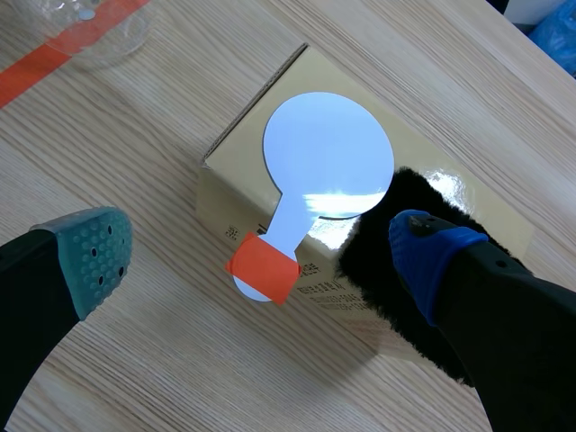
**Question:** From the camera's perspective, is 'to the right of the orange-taped handle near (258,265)' a wrong description of where the black fur is?
**Answer:** no

**Question:** If the orange-taped handle were shoved sideways into the black fur, which side of the orange-taped handle would take the hit, left or right, as the camera sees it?
**Answer:** right

